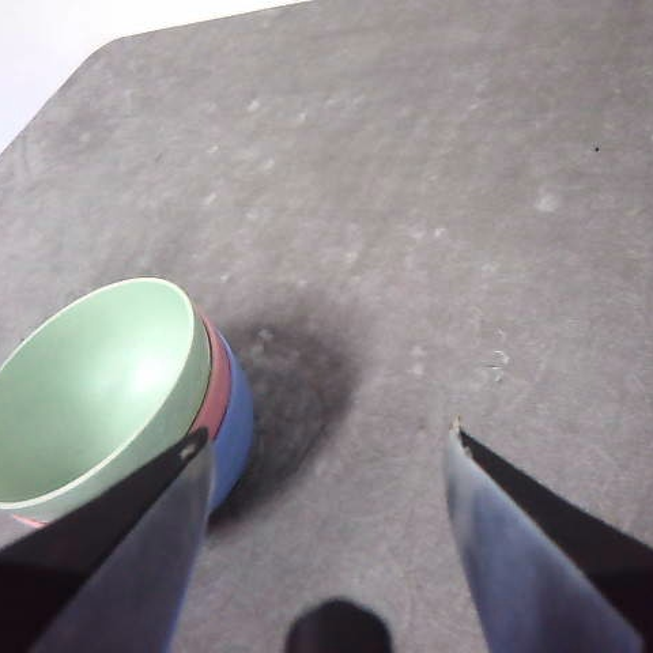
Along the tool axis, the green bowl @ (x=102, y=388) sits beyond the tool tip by 10.2 inches.
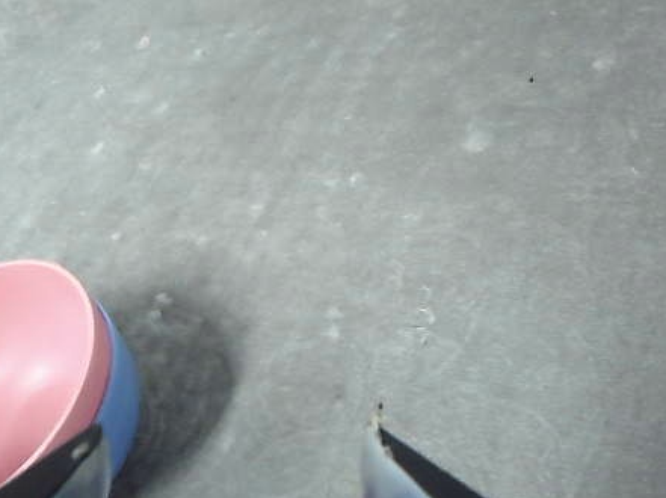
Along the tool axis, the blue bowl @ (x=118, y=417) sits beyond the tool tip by 7.4 inches.
